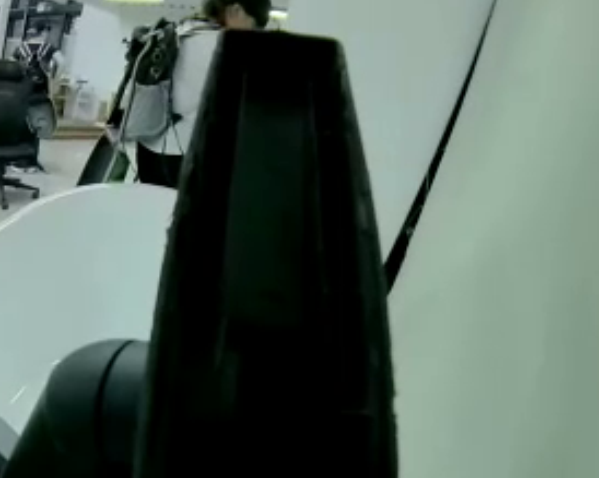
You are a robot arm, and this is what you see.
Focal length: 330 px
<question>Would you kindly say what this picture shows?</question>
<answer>A large, dark, tapered object fills the middle of the view in front of smooth white surfaces, with part of a room visible at the upper left.</answer>
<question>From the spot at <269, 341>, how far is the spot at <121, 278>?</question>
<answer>106.2 centimeters</answer>
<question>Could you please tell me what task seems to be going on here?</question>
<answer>Unclear; possibly handling something near a white surface.</answer>
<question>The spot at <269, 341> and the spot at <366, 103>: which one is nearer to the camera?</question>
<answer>The spot at <269, 341></answer>
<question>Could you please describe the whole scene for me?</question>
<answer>A dark, tapered object stands in the foreground, with a rounded black part at the lower left and a curved white surface behind it. Pale, smooth surfaces fill the right side, crossed by a dark slanting line. In the background at the upper left, a dark-haired person in a light top is partly visible, along with some dark gear, a black office chair and some cluttered shelves.</answer>
